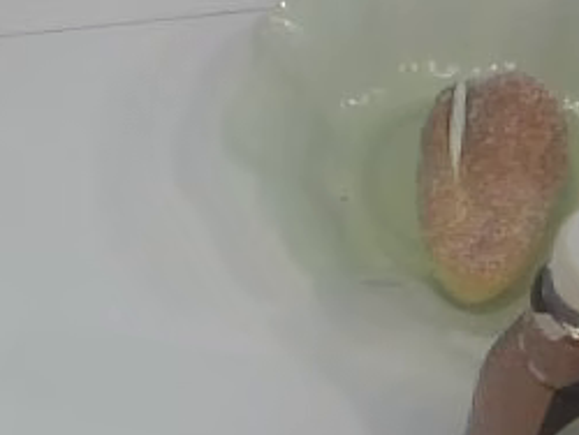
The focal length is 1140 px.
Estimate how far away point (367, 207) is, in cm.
52.8
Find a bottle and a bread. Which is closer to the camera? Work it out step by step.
Bottle: at (559, 410), depth ~ 35.6 cm
Bread: at (492, 177), depth ~ 46.1 cm
Depths: 35.6 < 46.1
Closer to the camera: bottle
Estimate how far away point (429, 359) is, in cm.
48.1
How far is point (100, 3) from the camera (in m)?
0.618
